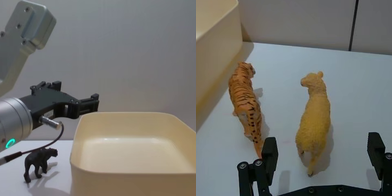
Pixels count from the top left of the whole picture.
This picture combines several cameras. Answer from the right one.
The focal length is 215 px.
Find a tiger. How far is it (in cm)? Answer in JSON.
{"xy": [246, 101], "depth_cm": 20.6}
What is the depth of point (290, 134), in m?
0.247
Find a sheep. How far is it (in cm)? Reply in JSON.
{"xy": [314, 118], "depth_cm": 19.0}
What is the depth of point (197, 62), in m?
0.239
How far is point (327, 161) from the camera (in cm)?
22.2
